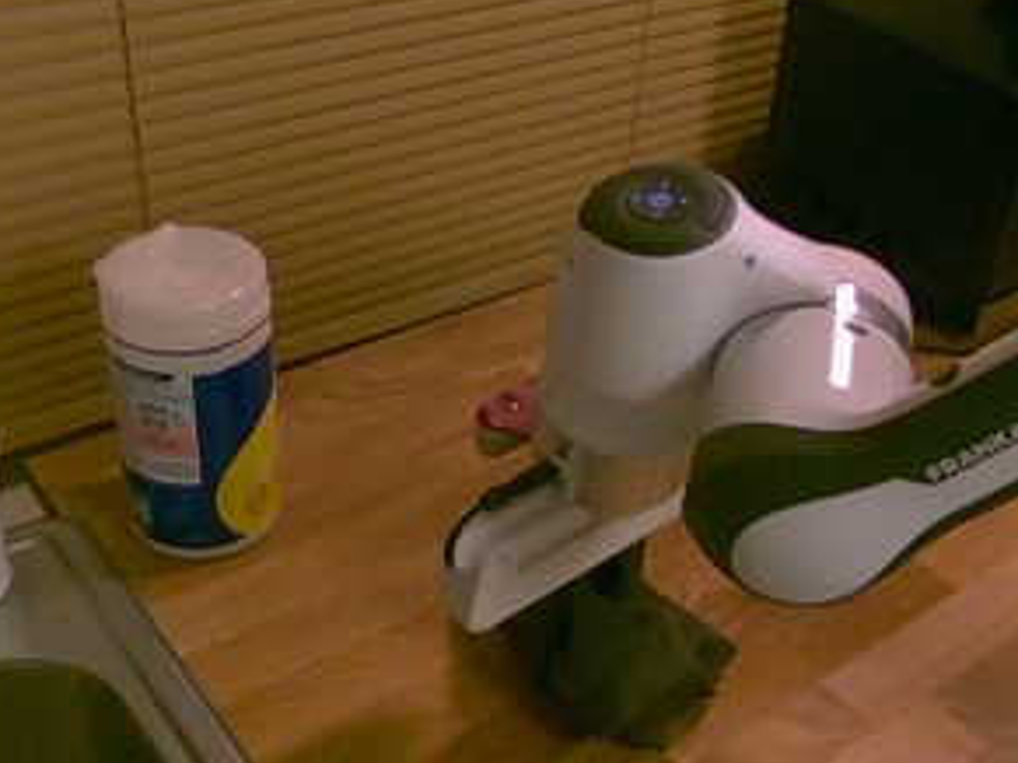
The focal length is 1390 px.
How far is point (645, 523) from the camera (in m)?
0.793
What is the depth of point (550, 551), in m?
0.748
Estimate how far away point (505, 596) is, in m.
0.743
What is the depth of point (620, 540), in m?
0.787
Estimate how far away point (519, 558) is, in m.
0.725
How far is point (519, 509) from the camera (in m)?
0.721
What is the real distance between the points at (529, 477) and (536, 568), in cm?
6.0
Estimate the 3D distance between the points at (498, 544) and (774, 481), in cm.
18.5
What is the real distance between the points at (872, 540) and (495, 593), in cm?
23.0
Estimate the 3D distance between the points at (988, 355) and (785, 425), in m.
0.089
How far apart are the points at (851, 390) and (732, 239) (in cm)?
8.4
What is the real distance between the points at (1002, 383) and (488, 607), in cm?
31.6
